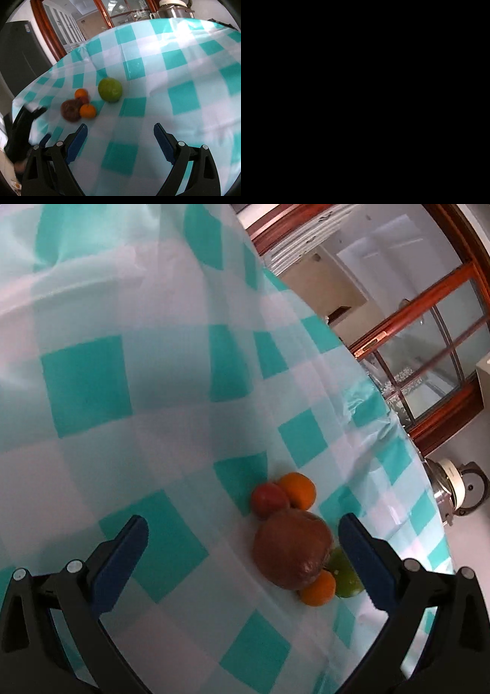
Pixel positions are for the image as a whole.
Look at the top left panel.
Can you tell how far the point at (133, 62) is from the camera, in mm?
Close to 242 mm.
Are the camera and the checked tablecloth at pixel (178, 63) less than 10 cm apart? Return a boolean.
False
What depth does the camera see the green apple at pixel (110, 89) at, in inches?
The camera is 8.3 in from the green apple at pixel (110, 89).
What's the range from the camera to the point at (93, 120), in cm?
Approximately 21.8 cm.
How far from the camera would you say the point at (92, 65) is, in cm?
Looks like 30.8 cm.
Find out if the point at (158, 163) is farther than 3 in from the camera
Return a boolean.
True
